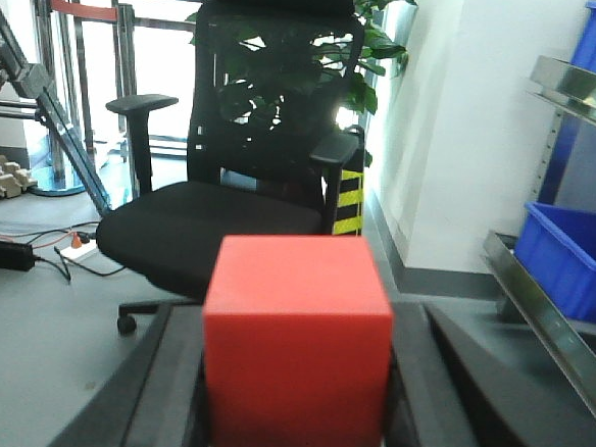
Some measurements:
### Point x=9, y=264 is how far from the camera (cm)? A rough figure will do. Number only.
182

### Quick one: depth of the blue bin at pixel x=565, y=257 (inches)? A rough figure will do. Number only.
49

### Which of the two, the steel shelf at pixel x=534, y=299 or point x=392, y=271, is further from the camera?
point x=392, y=271

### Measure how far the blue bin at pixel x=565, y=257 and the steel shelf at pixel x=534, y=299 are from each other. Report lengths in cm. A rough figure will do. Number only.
15

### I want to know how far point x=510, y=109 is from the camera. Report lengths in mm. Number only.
1559

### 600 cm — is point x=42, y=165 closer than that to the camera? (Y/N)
Y

